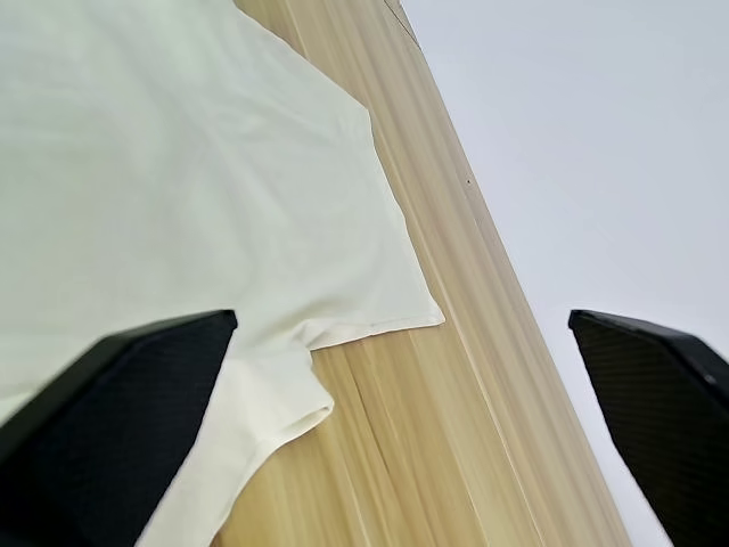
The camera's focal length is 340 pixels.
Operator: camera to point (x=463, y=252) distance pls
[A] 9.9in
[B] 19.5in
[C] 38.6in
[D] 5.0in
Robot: B
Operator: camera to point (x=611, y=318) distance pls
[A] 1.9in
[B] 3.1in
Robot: B
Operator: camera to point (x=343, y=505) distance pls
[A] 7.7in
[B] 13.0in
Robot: A
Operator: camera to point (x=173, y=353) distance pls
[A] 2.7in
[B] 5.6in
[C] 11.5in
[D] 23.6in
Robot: A
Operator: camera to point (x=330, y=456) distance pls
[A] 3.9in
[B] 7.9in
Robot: B
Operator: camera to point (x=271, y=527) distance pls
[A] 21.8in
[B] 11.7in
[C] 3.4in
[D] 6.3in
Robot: D
